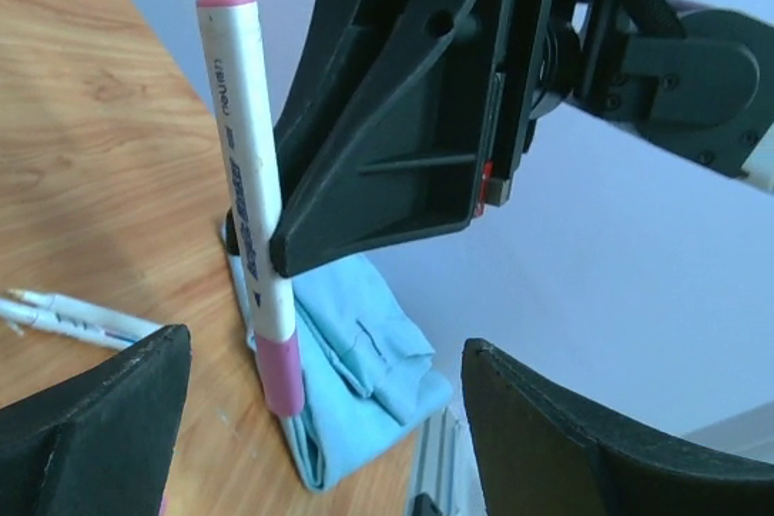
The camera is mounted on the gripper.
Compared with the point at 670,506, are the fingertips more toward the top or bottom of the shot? The fingertips are closer to the top edge than the point at 670,506.
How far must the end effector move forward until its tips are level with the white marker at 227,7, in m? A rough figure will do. The gripper's remaining advance to be level with the white marker at 227,7 is 0.03 m.
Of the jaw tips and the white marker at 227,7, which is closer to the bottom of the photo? The jaw tips are closer to the bottom edge than the white marker at 227,7.
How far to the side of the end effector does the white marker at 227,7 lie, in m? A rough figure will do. With respect to the gripper tips, the lateral displacement of the white marker at 227,7 is 0.02 m left.
